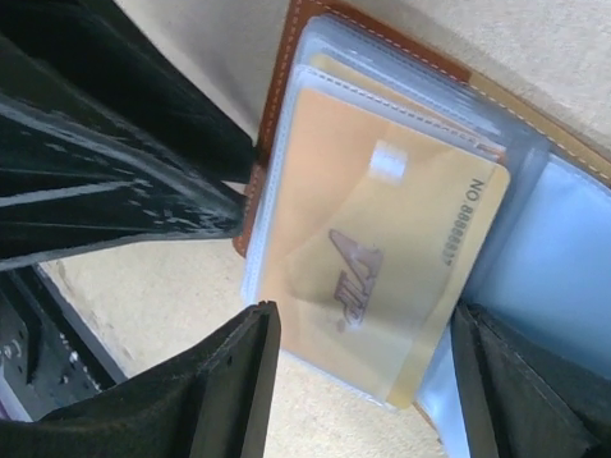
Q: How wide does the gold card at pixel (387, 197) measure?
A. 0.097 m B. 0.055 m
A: B.
